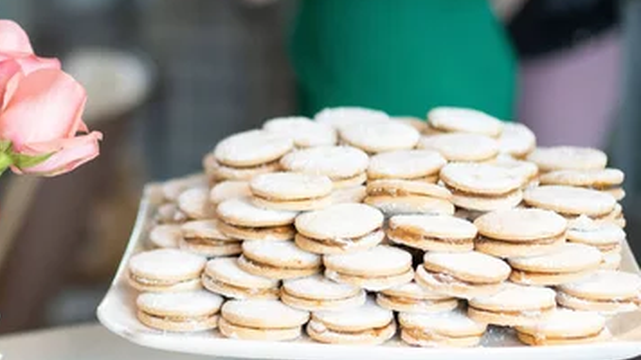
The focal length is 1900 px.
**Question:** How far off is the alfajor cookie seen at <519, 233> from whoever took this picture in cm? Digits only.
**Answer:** 111.6

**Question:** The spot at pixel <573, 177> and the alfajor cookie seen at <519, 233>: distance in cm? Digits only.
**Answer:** 11.0

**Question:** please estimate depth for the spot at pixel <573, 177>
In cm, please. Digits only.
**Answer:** 120.5

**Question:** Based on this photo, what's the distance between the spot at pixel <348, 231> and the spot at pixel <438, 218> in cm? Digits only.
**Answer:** 5.7

